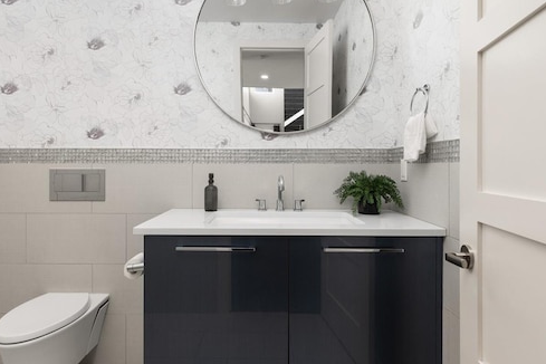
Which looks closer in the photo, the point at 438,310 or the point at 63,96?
the point at 438,310

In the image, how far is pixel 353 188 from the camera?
73.0 inches

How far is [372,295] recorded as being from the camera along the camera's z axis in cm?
144

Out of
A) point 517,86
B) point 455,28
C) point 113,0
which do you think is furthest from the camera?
point 113,0

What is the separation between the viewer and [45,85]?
1.97 meters

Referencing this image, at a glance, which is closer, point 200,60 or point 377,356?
point 377,356

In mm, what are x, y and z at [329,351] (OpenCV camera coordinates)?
(215, 644, 1444)

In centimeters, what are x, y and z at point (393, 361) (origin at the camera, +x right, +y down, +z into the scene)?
(46, 68, 145)

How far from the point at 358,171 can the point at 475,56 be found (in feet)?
3.85

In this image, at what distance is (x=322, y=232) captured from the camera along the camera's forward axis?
4.71ft

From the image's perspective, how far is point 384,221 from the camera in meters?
1.64

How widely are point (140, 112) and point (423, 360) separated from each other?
177cm

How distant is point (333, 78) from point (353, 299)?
1156 mm

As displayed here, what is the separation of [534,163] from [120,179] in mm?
1843

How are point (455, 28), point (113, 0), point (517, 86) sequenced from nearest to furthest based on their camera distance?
point (517, 86), point (455, 28), point (113, 0)

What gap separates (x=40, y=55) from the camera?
196 cm

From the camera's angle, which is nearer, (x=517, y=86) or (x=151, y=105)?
(x=517, y=86)

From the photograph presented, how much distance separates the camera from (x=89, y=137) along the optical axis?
6.54ft

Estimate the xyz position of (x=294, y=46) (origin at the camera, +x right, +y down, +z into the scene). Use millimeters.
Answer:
(112, -729, 1985)

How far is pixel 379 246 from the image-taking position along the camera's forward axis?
1448 millimetres

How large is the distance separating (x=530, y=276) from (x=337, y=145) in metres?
1.38

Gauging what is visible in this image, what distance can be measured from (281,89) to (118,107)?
2.94 ft

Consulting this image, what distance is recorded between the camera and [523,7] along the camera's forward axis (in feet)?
2.35
